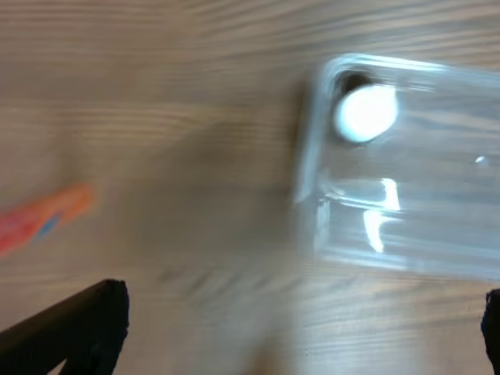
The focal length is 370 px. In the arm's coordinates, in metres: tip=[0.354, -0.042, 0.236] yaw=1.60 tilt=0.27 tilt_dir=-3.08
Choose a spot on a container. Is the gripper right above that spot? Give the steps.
Container: pixel (482, 174)
Where the gripper would land: (306, 158)
Gap right in the image ≈ 0.158 m
Gap up in the image ≈ -0.014 m
Image right, in the arm's axes = (cos(yaw), sin(yaw)) = (cos(1.60), sin(1.60)) = (-0.029, 1.000)
Image up, in the arm's axes = (-sin(yaw), cos(yaw)) = (-1.000, -0.029)
Move = gap right × image right + gap up × image up = 0.158 × (-0.029, 1.000) + (-0.014) × (-1.000, -0.029) = (0.009, 0.158) m
New position = tip + move = (0.354, -0.042) + (0.009, 0.158) = (0.363, 0.116) m
Length of the move = √(0.009² + 0.158²) = 0.158 m
Lined up (within 0.02 m)? 0.158 ≥ 0.02, so no
